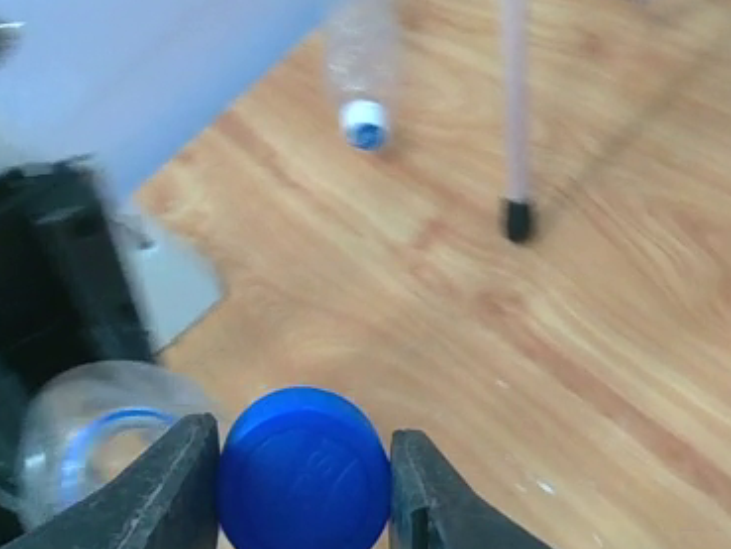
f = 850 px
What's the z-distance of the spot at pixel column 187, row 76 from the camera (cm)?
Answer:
80.6 cm
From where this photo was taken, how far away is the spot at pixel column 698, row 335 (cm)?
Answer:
43.5 cm
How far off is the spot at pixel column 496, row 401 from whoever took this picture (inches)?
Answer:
18.4 in
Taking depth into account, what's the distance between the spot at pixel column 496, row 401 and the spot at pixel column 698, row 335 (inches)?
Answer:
4.3 in
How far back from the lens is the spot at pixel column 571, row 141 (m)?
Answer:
0.565 m
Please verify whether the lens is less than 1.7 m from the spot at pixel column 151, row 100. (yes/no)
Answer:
yes
